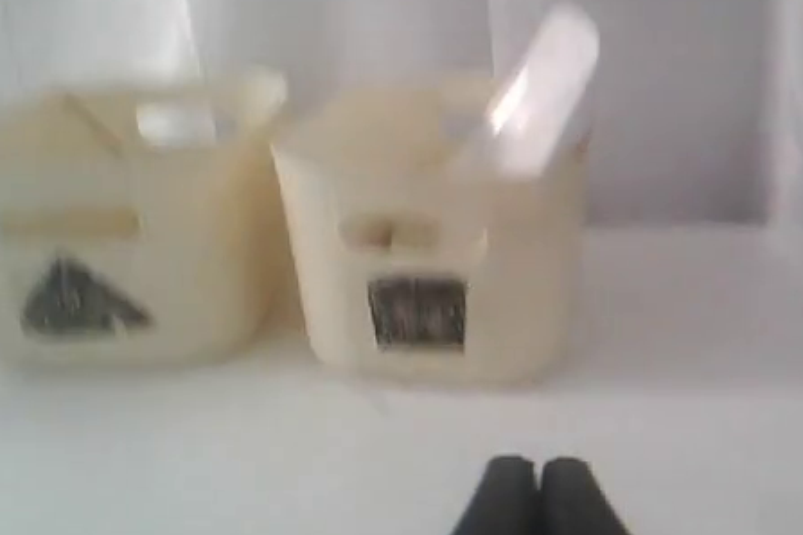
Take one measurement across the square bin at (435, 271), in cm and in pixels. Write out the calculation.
Physical size: about 16.2 cm
Edge pixels: (290, 230), (581, 230)
Size in the image = 581 - 290 = 291 px
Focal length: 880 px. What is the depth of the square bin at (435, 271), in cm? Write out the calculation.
Depth = focal length * physical size / size in the image = 880 * 16.2 / 291 = 49.0 cm
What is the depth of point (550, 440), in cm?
48.0
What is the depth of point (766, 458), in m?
0.471
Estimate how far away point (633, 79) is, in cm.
76.2
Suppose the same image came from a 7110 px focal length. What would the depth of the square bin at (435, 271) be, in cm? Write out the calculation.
Depth = focal length * physical size / size in the image = 7110 * 16.2 / 291 = 395.8 cm
